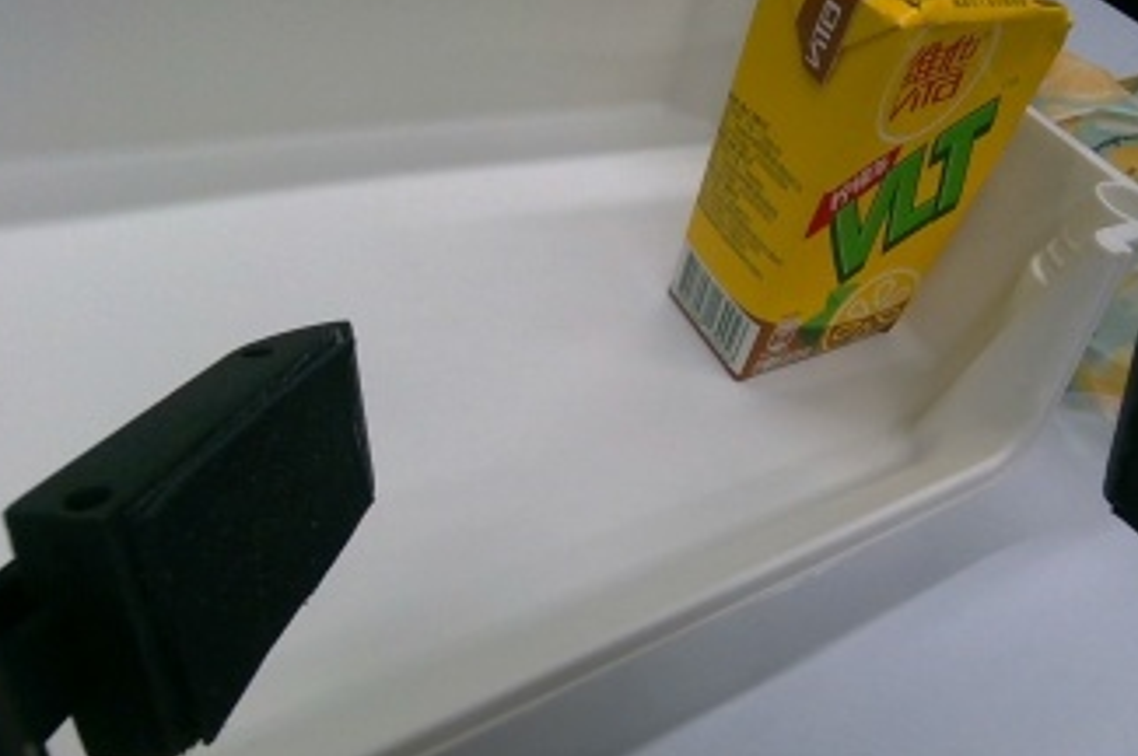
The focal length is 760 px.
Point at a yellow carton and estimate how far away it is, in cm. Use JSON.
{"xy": [866, 152], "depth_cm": 17.3}
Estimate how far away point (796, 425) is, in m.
0.213
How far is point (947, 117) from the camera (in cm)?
18.1
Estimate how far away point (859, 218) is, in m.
0.191
